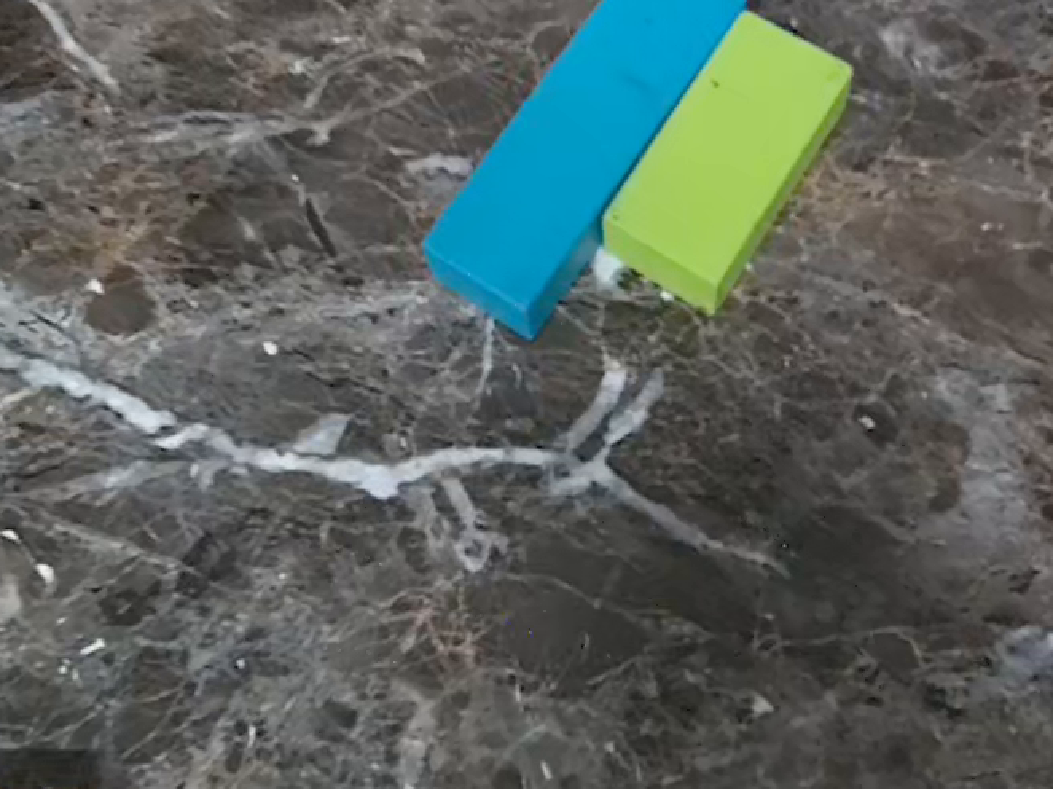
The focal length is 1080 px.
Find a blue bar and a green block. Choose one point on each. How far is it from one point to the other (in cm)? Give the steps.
Blue bar: pixel (510, 251), depth ≈ 23.5 cm
Green block: pixel (733, 150), depth ≈ 24.0 cm
Offset across the image ≈ 5.4 cm
Depth offset = 24.0 - 23.5 = 0.5 cm
Straight-line distance = √(offset across the image² + depth offset²) = √(5.4² + 0.5²) = 5.4 cm
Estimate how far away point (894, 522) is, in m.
0.23
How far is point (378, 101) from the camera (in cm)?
26.5
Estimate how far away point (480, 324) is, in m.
0.25
